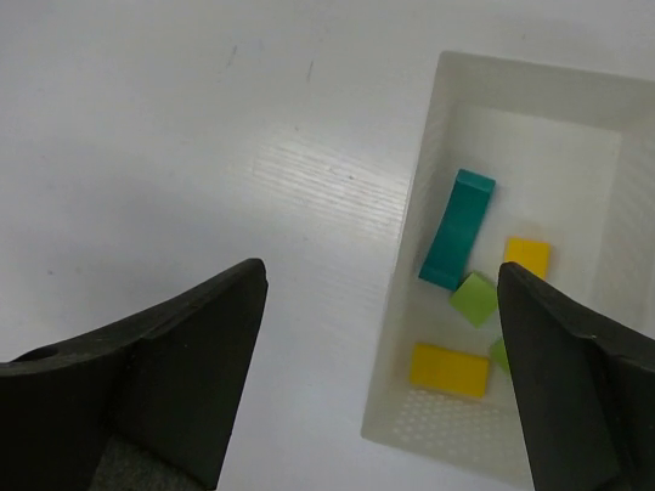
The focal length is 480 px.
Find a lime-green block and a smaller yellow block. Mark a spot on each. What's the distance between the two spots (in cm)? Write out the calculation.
Lime-green block: pixel (475, 298), depth: about 31.3 cm
Smaller yellow block: pixel (529, 253), depth: about 30.3 cm
Offset in the image plane: about 4.4 cm
Depth offset = 31.3 - 30.3 = 1.0 cm
Distance = sqrt(offset in the image plane^2 + depth offset^2) = sqrt(4.4^2 + 1.0^2) = 4.5 cm
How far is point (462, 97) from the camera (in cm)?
33.2
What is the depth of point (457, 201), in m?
0.324
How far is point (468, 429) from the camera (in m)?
0.323
